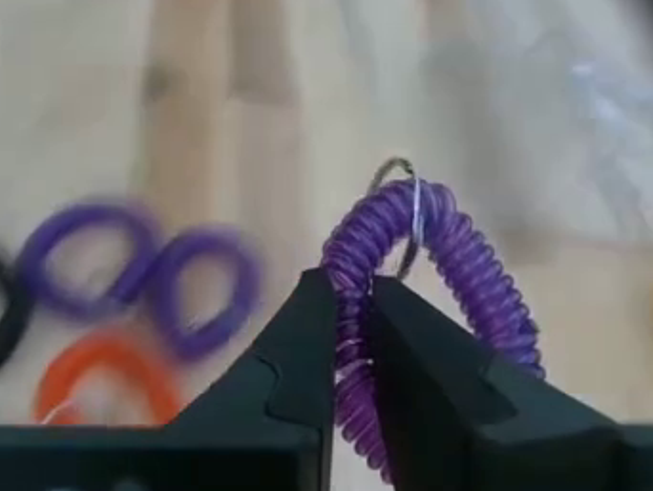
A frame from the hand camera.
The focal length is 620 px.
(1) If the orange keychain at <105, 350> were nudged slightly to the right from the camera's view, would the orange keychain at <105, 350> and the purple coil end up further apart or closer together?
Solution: closer together
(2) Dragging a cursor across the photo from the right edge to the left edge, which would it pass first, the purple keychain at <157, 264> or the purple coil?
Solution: the purple coil
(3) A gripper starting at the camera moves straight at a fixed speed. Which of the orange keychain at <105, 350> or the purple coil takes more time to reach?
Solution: the orange keychain
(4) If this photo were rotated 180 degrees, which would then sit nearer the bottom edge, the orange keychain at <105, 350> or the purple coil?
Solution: the purple coil
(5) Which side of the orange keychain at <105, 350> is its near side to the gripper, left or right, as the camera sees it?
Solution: right
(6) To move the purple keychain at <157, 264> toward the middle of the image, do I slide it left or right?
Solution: right
